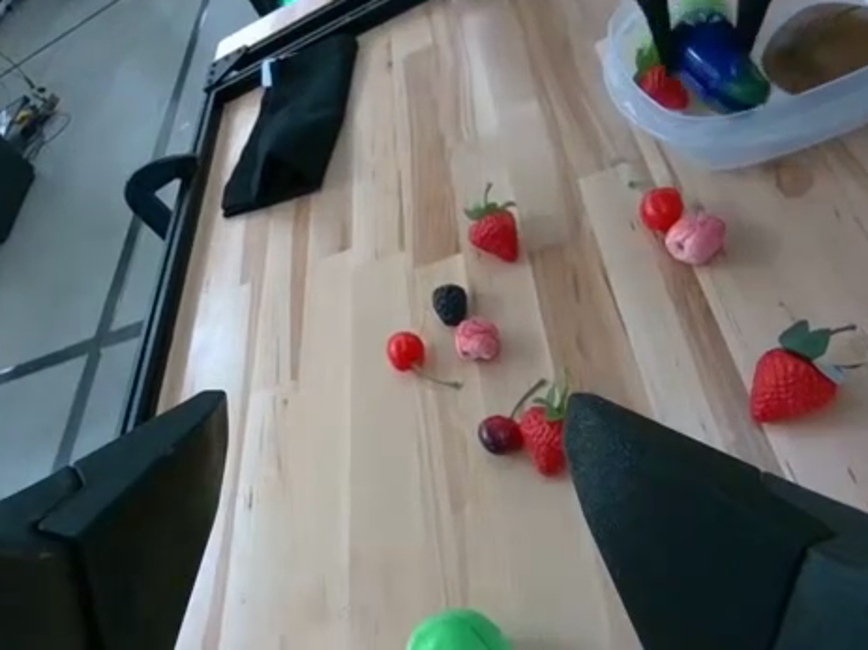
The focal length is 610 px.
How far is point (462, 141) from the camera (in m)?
0.501
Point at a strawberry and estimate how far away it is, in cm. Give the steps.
Location: (793, 386)
Opposite edges: (799, 416), (804, 321)
Size in the image = √((804 - 799)² + (416 - 321)²) = 95 px
Physical size ≈ 4.3 cm
Depth = focal length · physical size / size in the image = 610 · 4.3 / 95 = 27.6 cm
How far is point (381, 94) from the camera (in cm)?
59.9
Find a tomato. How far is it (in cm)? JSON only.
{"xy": [660, 208], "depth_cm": 35.4}
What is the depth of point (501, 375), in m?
0.367
